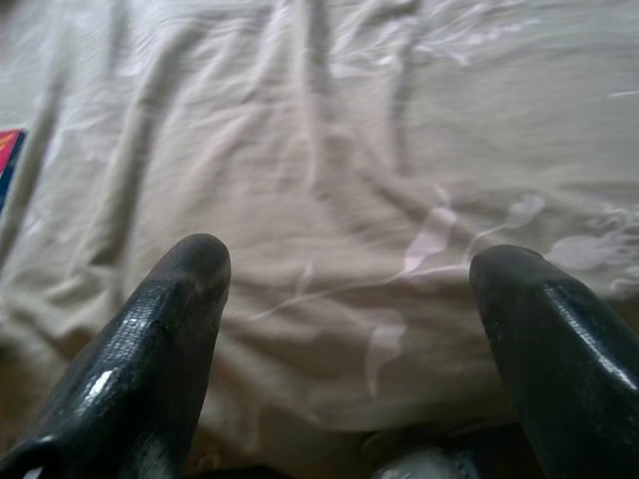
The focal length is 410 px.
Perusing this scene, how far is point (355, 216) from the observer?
0.274 m

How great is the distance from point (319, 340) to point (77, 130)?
0.285 m

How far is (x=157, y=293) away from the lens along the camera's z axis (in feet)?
0.227

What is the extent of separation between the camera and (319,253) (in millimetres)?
264

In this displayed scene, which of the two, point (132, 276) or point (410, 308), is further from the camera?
point (132, 276)

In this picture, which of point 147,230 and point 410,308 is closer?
point 410,308

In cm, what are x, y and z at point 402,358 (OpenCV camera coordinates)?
(4.9, 7.2, 24.5)

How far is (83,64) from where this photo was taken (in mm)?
395

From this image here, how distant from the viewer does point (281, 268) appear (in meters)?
0.262

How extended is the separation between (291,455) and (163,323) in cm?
24.2

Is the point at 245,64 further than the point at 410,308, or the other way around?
the point at 245,64

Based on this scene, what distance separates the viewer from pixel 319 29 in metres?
0.376

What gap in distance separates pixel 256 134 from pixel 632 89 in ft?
0.948

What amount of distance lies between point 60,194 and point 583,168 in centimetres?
38.8

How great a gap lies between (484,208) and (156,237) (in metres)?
0.226

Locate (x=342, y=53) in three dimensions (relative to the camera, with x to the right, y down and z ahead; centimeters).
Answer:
(1.9, -16.8, 35.8)

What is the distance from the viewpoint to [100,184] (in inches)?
12.46

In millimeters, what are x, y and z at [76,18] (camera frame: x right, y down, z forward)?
(-268, -243, 434)

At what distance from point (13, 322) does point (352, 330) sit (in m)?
0.219

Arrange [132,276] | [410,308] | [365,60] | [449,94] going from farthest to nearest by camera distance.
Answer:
1. [365,60]
2. [449,94]
3. [132,276]
4. [410,308]

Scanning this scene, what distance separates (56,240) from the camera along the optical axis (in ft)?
0.961

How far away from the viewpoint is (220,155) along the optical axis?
12.46 inches

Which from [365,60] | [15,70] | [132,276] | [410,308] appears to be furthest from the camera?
[15,70]
